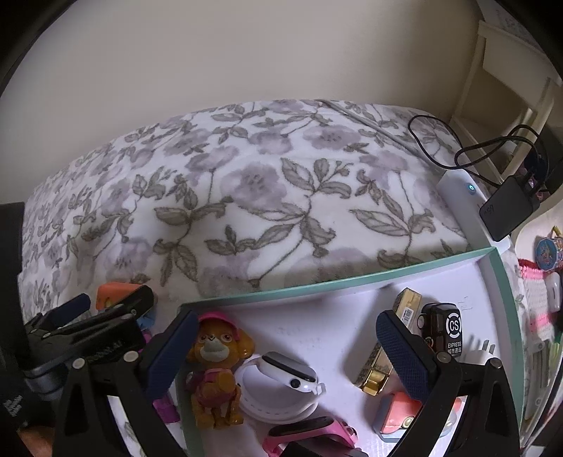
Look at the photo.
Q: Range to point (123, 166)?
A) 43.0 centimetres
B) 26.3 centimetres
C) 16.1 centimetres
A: B) 26.3 centimetres
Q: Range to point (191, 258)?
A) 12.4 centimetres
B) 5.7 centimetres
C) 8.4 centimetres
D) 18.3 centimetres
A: D) 18.3 centimetres
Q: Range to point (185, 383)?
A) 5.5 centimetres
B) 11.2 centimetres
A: B) 11.2 centimetres
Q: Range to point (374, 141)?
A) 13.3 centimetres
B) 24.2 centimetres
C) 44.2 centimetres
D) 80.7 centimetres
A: B) 24.2 centimetres
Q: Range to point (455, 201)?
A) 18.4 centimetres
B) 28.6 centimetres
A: A) 18.4 centimetres
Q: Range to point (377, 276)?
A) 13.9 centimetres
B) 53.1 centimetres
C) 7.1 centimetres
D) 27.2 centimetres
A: A) 13.9 centimetres
